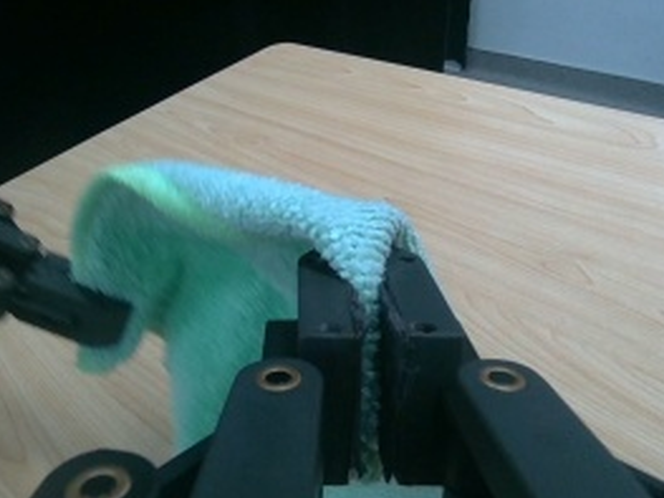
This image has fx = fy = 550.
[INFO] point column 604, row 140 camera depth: 17.8 inches
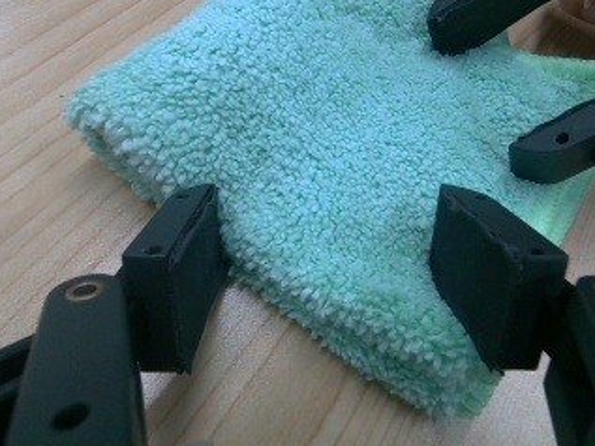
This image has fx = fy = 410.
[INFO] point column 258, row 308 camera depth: 4.1 inches
